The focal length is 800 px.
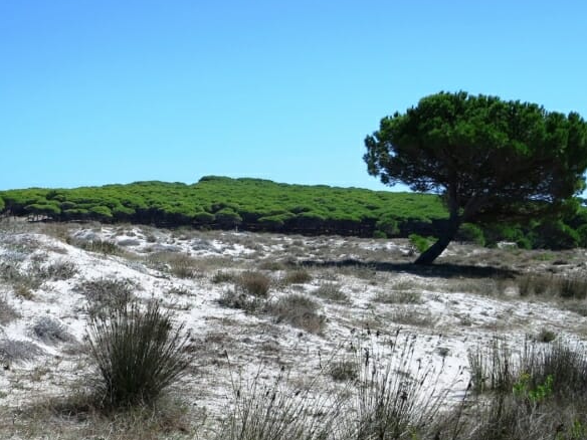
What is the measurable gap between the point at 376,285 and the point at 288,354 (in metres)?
7.83

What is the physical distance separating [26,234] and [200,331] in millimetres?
5179

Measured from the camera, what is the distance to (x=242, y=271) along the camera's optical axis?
16.1m

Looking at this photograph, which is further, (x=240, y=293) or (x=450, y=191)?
(x=450, y=191)

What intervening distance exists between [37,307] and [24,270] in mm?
1583

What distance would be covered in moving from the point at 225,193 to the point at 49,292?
2258 inches

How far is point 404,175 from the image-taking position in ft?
97.8

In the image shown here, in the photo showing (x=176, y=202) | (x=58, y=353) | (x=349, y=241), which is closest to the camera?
(x=58, y=353)

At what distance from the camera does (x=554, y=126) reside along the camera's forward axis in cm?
2855

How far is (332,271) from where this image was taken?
19.3 meters

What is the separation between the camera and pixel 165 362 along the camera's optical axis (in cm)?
707

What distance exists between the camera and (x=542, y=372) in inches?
314

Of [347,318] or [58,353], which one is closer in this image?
[58,353]

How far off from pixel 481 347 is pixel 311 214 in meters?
41.6

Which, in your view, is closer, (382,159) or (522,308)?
(522,308)

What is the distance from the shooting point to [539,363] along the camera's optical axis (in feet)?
27.0

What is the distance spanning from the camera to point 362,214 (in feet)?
180

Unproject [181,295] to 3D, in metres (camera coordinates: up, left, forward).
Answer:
(-1.22, 1.80, 12.65)

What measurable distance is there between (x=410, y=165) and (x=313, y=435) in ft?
84.8

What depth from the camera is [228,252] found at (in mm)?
26423

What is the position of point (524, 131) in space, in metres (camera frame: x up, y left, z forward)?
(3.00, -7.85, 28.10)

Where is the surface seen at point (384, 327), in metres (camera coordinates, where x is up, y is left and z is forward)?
(-1.67, -1.40, 12.34)

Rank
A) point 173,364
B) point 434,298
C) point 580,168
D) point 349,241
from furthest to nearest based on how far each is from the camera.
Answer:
point 349,241 > point 580,168 > point 434,298 > point 173,364
